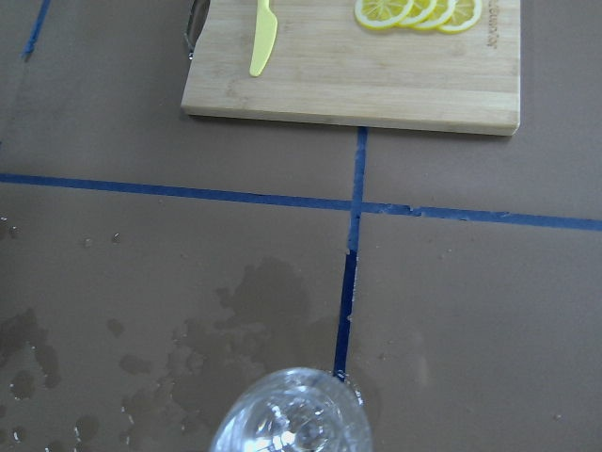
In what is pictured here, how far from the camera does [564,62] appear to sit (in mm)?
429

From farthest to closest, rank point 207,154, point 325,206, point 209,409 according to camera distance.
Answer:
point 207,154, point 325,206, point 209,409

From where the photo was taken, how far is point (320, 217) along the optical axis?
41.3cm

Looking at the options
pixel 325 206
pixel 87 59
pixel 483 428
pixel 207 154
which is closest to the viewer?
pixel 483 428

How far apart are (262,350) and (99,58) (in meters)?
0.378

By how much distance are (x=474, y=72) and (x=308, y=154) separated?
179mm

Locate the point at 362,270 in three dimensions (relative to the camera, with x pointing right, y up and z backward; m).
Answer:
(0.055, -0.042, -0.394)

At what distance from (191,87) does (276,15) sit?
119mm

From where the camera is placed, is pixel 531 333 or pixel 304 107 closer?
pixel 531 333

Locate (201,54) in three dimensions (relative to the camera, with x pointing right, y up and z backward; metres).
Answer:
(-0.107, 0.181, -0.462)

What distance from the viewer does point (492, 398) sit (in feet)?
1.156

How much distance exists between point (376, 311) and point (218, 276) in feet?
0.489

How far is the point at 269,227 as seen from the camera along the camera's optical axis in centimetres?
41.6

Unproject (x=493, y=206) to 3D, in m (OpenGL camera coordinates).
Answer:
(0.174, 0.016, -0.397)

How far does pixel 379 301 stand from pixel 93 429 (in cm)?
27.6

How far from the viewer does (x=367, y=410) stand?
361 mm

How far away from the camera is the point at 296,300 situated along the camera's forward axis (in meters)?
0.393

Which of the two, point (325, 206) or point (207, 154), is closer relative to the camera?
point (325, 206)

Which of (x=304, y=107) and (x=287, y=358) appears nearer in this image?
(x=287, y=358)

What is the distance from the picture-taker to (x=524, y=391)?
35.1 centimetres

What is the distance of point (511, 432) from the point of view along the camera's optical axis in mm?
344

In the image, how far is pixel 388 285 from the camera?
1.271 ft

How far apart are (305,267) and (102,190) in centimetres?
22.7
